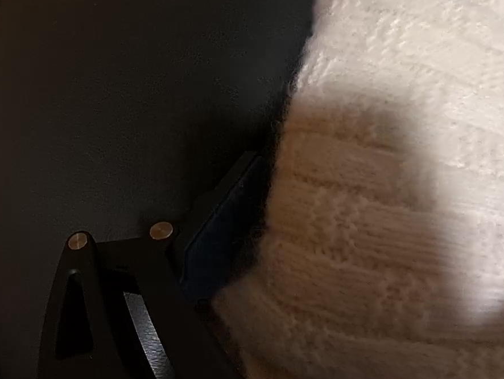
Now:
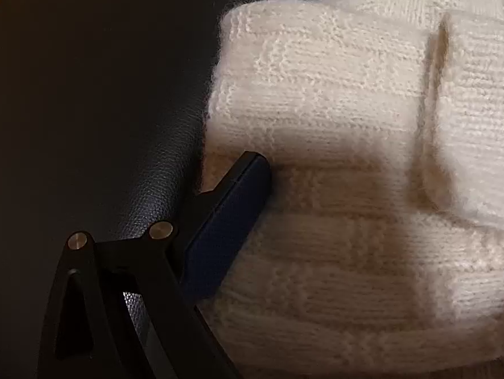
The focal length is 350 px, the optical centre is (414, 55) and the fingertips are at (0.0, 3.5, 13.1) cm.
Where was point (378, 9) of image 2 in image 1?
[493, 2]
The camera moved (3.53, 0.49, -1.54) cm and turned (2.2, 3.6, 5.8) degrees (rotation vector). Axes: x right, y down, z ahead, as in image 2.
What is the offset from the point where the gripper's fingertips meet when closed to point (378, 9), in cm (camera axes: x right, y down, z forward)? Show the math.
Same point in image 1: (493, 2)
Lens distortion: small
Corrected for the turn = (493, 2) rotated by (-2.2, -3.6, -5.8) degrees = (465, 10)
Shift in x = 465 - 378 = 87 px
Pixels from centre = 465 - 414 = 51 px
Depth = (focal length · move right - pixels from centre · move ahead) / shift = (350 · 3.53 - 51 · (-1.54)) / 87 = (1235.5 - (-78.54)) / 87 = 1314.04 / 87 = 15.1 cm
Right of the camera = (x - centre x) · depth / focal length = (378 - 414) · 15.1 / 350 = -1.6 cm
Down from the camera = (y - centre y) · depth / focal length = (9 - 55) · 15.1 / 350 = -2.0 cm
From the fingertips = (right, down, depth) - fingertips = (-1.6, -2.0, 15.1) - (0.0, 3.5, 13.1) = (-1.6, -5.5, 2.0) cm
Between the fingers? no
